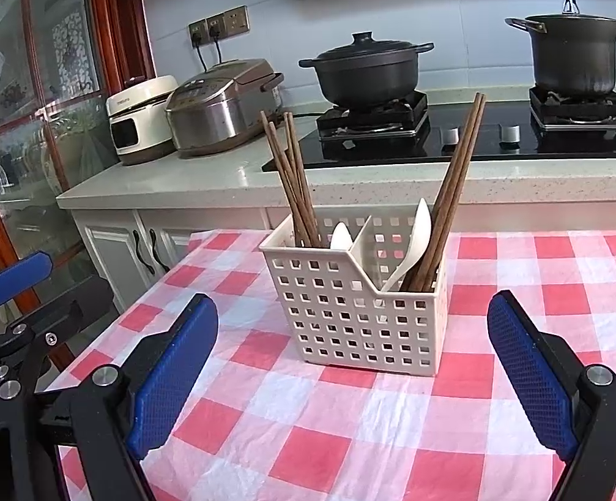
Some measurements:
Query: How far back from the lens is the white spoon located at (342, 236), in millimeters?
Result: Approximately 310 millimeters
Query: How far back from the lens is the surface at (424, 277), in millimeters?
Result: Approximately 314 millimeters
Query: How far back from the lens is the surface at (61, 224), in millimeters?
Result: Approximately 1235 millimeters
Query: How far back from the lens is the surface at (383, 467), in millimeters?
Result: Approximately 267 millimeters
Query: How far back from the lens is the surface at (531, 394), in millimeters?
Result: Approximately 79 millimeters
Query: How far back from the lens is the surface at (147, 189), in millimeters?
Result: Approximately 795 millimeters
